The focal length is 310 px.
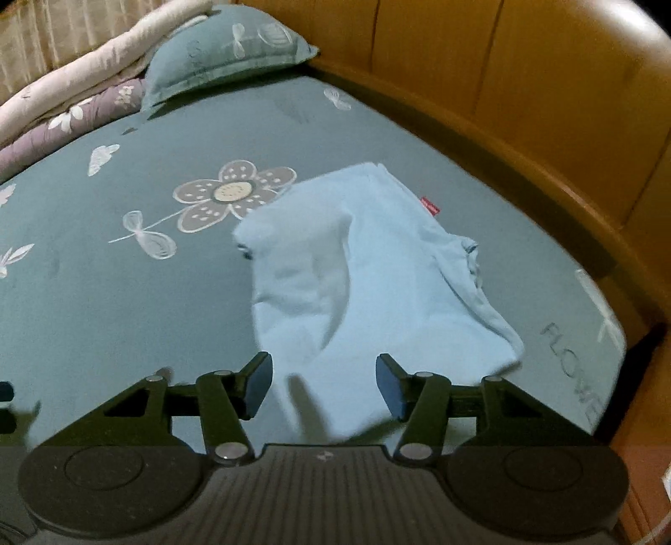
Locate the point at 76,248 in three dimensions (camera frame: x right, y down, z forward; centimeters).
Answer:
(-32.2, -5.0, 30.5)

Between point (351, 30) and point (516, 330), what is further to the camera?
point (351, 30)

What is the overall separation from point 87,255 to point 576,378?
543 mm

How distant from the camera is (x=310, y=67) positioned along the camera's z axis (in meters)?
0.634

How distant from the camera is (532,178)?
298 mm

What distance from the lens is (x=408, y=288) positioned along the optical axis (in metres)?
0.225

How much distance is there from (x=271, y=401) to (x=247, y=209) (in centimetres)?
21.5

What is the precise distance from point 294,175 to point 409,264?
0.216 m

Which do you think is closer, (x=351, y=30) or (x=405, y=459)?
(x=405, y=459)

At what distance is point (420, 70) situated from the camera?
396mm

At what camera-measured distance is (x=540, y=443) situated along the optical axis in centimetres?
5.1

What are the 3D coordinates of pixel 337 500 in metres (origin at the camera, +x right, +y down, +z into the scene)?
(0.002, 0.035, 0.043)

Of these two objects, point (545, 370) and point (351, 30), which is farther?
point (351, 30)

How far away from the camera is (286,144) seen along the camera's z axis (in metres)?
0.430

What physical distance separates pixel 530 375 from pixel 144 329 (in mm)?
335

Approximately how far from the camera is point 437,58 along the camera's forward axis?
35.6cm

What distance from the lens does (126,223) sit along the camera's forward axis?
0.331 m
